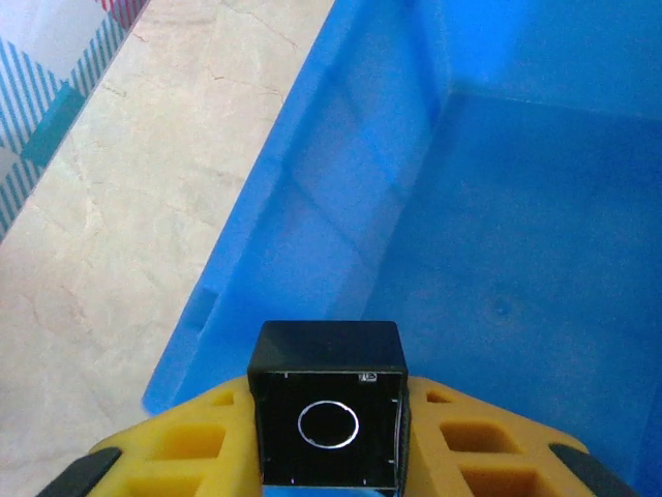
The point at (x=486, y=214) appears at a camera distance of 20 centimetres.
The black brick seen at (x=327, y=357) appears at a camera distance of 8 centimetres.
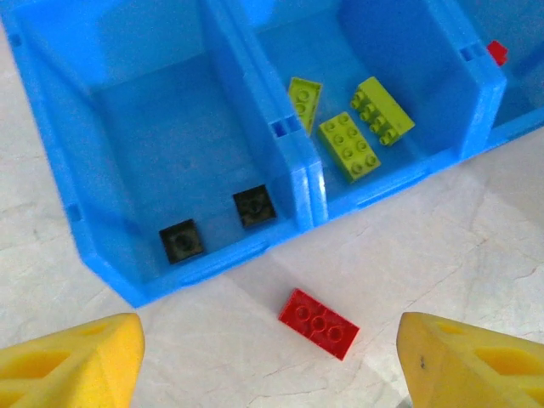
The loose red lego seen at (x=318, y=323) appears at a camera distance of 29 centimetres.
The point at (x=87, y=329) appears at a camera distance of 8 centimetres.
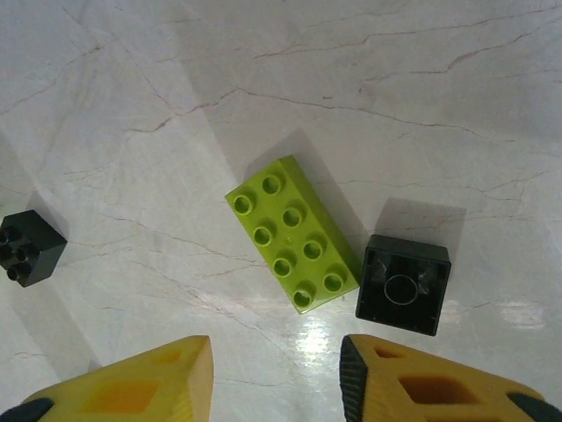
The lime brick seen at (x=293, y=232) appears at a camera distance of 17 centimetres.
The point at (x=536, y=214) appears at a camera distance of 16 centimetres.
